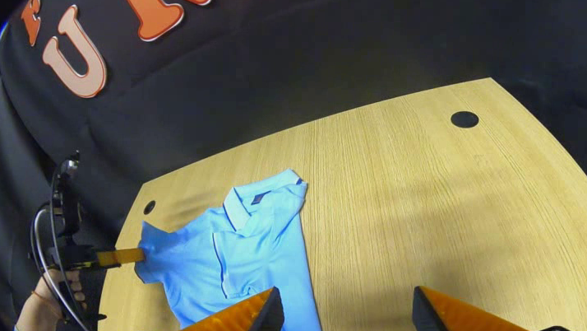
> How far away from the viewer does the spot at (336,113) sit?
about 23.5in
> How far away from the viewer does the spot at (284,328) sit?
about 10.5in
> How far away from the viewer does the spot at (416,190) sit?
about 13.5in
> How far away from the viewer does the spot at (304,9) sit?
about 15.1in
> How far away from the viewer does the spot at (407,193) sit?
about 13.7in
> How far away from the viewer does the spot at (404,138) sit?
about 17.4in
